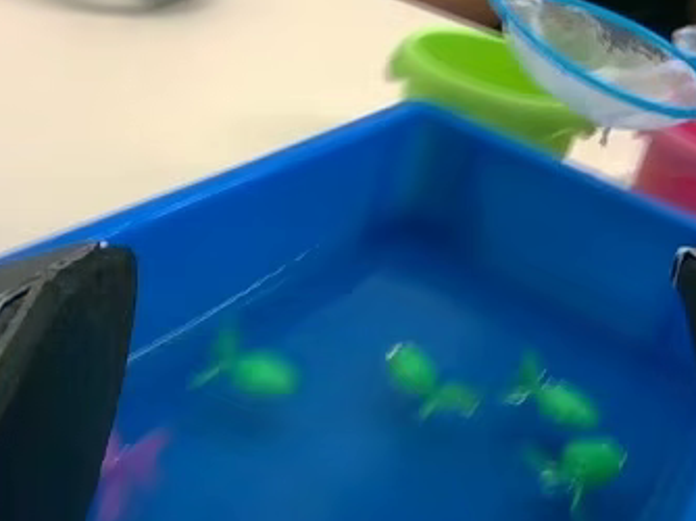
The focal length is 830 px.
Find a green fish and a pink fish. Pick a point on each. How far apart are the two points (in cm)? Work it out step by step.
Green fish: at (263, 374), depth ~ 30.5 cm
Pink fish: at (128, 472), depth ~ 25.3 cm
Difference in the image plane ~ 4.0 cm
Depth difference = 30.5 - 25.3 = 5.2 cm
Distance = sqrt(difference in the image plane**2 + depth difference**2) = sqrt(4.0**2 + 5.2**2) = 6.6 cm
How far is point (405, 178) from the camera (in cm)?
41.1
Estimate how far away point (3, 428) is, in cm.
6.1
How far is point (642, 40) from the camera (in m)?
0.45
